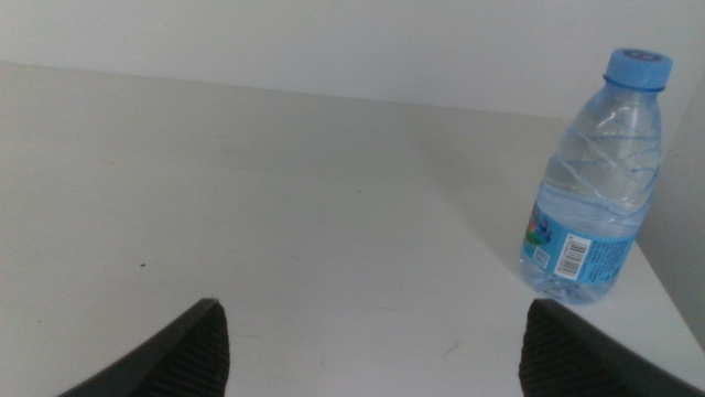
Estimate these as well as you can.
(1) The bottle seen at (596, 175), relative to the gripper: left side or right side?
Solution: right
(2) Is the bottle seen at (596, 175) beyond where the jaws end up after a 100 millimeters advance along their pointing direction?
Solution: yes
